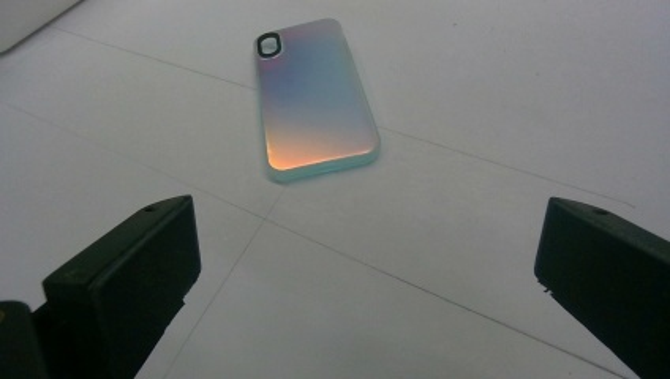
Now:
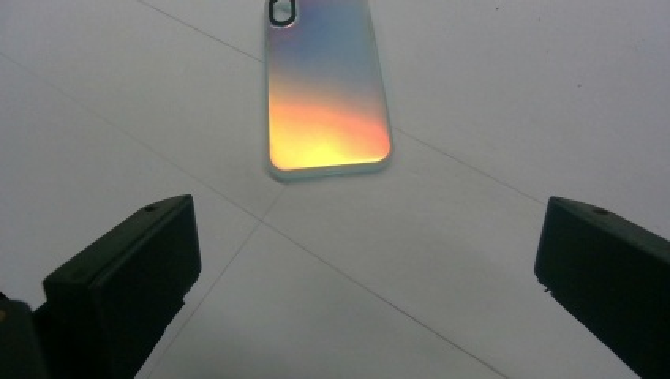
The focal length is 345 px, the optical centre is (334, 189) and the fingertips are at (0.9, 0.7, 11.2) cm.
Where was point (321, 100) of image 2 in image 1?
[309, 110]
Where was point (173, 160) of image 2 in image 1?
[178, 177]
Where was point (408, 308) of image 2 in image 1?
[414, 279]
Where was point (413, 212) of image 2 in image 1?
[406, 194]
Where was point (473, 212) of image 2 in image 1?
[462, 187]
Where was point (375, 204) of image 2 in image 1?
[369, 191]
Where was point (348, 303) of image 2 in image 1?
[356, 283]
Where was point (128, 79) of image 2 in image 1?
[135, 117]
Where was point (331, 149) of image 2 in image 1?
[322, 148]
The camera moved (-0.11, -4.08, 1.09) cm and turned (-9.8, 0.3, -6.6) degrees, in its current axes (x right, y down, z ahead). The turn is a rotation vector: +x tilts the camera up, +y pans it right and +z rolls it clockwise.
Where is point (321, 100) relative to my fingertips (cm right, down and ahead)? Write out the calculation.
Same point in image 1: (309, 110)
Lens distortion: small
Corrected for the turn = (309, 110) rotated by (9.8, -0.3, 6.6) degrees = (319, 42)
Shift in y = 42 - 100 = -58 px
Pixels from centre = 42 - 189 = -147 px
Depth = (focal length * move down - pixels from centre * move ahead) / shift = (345 * (-4.08) - (-147) * 1.09) / (-58) = (-1407.6 - (-160.23)) / (-58) = -1247.37 / (-58) = 21.5 cm
Right of the camera = (x - centre x) * depth / focal length = (321 - 334) * 21.5 / 345 = -0.8 cm
Down from the camera = (y - centre y) * depth / focal length = (100 - 189) * 21.5 / 345 = -5.5 cm
From the fingertips = (right, down, depth) - fingertips = (-0.8, -5.5, 21.5) - (0.9, 0.7, 11.2) = (-1.7, -6.2, 10.3) cm
Is that point where the fingertips would close? no
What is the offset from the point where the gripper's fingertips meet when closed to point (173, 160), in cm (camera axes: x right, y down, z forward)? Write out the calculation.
Same point in image 1: (178, 177)
Lens distortion: small
Corrected for the turn = (178, 177) rotated by (9.8, -0.3, 6.6) degrees = (178, 98)
Shift in y = 98 - 160 = -62 px
Pixels from centre = 98 - 189 = -91 px
Depth = (focal length * move down - pixels from centre * move ahead) / shift = (345 * (-4.08) - (-91) * 1.09) / (-62) = (-1407.6 - (-99.19)) / (-62) = -1308.41 / (-62) = 21.1 cm
Right of the camera = (x - centre x) * depth / focal length = (173 - 334) * 21.1 / 345 = -9.8 cm
Down from the camera = (y - centre y) * depth / focal length = (160 - 189) * 21.1 / 345 = -1.8 cm
From the fingertips = (right, down, depth) - fingertips = (-9.8, -1.8, 21.1) - (0.9, 0.7, 11.2) = (-10.7, -2.5, 9.9) cm
Is that point where the fingertips would close? no
